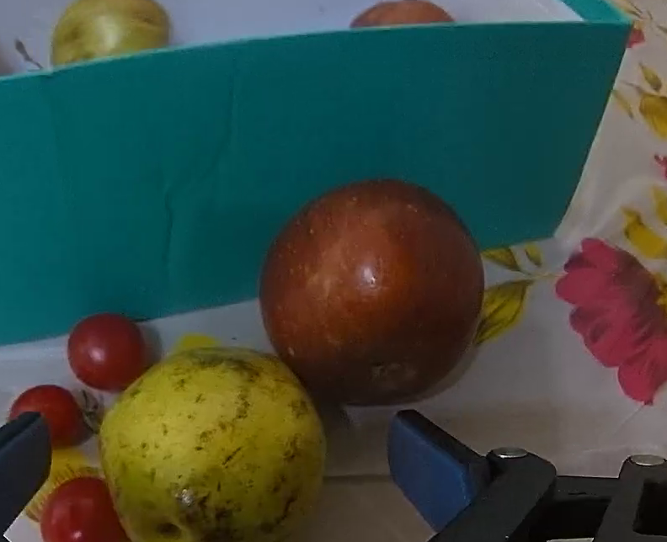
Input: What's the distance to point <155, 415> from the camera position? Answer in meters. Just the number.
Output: 0.143
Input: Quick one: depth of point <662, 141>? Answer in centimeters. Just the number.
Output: 36.5
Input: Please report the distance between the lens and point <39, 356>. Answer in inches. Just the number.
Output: 8.2
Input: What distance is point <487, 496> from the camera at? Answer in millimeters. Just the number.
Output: 87
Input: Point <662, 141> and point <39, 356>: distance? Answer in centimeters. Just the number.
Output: 37.7
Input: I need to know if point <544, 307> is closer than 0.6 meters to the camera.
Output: yes
